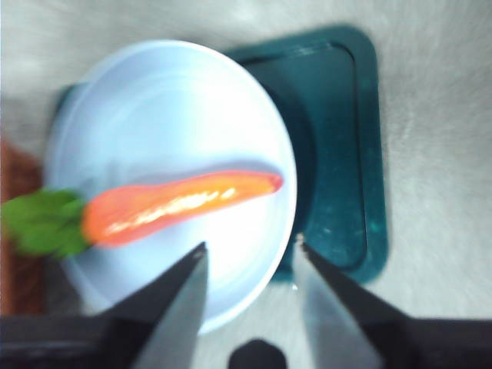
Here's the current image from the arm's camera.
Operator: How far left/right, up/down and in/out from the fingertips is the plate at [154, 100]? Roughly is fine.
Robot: The move is 7 cm left, 4 cm up and 16 cm forward.
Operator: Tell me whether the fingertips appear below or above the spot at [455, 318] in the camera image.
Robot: The fingertips appear above the spot at [455, 318] in the camera image.
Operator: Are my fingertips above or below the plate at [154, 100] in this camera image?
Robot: The fingertips appear below the plate at [154, 100] in the camera image.
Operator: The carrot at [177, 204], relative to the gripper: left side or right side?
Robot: It's left for the carrot at [177, 204].
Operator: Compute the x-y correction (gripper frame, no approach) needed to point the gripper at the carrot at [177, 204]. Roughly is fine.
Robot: The alignment correction needed for the carrot at [177, 204] in the gripper frame is 5 cm left and 2 cm down.
